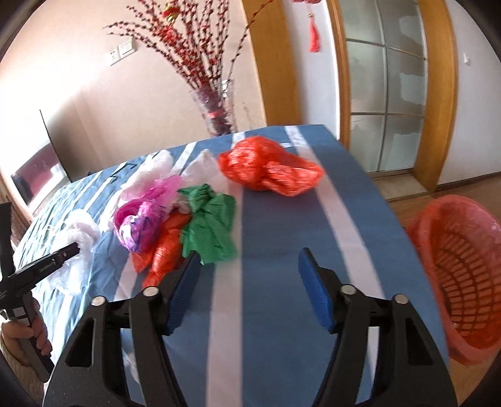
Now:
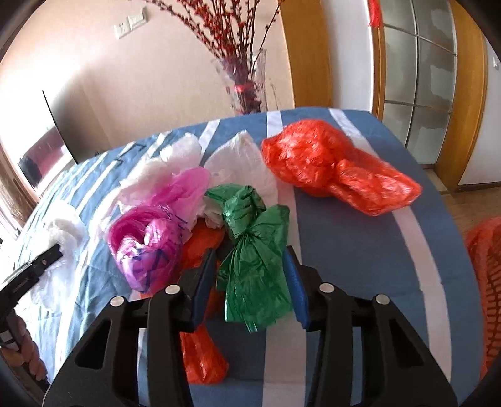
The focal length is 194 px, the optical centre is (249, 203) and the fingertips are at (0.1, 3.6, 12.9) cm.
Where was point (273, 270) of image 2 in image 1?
[217, 231]
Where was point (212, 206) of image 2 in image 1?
[183, 198]
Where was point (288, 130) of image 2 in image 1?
[236, 145]
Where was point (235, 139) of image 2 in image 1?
[201, 155]
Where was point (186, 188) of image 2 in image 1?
[165, 188]
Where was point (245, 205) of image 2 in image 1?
[201, 194]
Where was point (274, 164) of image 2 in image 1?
[225, 170]
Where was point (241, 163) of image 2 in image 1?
[205, 173]
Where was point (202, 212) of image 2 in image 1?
[176, 201]
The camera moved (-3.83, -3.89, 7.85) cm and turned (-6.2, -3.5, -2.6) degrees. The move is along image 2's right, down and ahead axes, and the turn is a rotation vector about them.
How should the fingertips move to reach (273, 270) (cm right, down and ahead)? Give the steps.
In image 1: (217, 231)
Lens distortion: small
Corrected for the turn = (217, 231) rotated by (6.2, 3.5, 2.6) degrees = (229, 208)
Disparity in y = 208 - 270 = -62 px
Pixels from centre = 208 - 203 = 5 px
Depth = (focal length * move down - pixels from centre * move ahead) / disparity = (194 * (-3.89) - 5 * 7.85) / (-62) = (-754.66 - 39.25) / (-62) = -793.91 / (-62) = 12.8 cm
Right of the camera: about 1.6 cm
Down from the camera: about 4.6 cm
From the fingertips = (right, down, depth) - fingertips = (1.6, 4.6, 12.8) - (0.1, 3.6, 12.9) = (1.5, 1.0, -0.1) cm
Between the fingers? yes
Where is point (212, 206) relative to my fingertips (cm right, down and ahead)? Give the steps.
In image 1: (183, 198)
Lens distortion: small
Corrected for the turn = (183, 198) rotated by (6.2, 3.5, 2.6) degrees = (196, 174)
Disparity in y = 174 - 206 = -32 px
Pixels from centre = 174 - 203 = -29 px
Depth = (focal length * move down - pixels from centre * move ahead) / disparity = (194 * (-3.89) - (-29) * 7.85) / (-32) = (-754.66 - (-227.65)) / (-32) = -527.01 / (-32) = 16.5 cm
Right of the camera = (x - centre x) * depth / focal length = (212 - 249) * 16.5 / 194 = -3.1 cm
Down from the camera = (y - centre y) * depth / focal length = (206 - 203) * 16.5 / 194 = 0.3 cm
From the fingertips = (right, down, depth) - fingertips = (-3.1, 0.3, 16.5) - (0.1, 3.6, 12.9) = (-3.2, -3.3, 3.6) cm
Between the fingers? no
